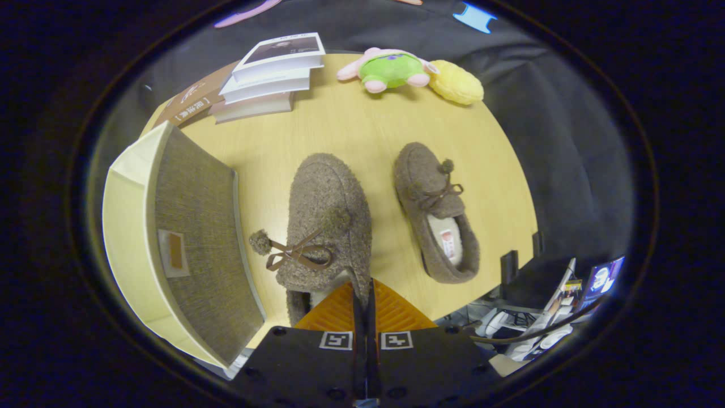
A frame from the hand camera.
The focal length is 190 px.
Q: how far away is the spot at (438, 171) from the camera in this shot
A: about 228 millimetres
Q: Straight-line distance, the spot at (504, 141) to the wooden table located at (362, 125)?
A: about 435 millimetres
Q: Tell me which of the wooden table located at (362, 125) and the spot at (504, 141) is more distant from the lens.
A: the spot at (504, 141)
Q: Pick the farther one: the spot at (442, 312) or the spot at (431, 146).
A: the spot at (431, 146)
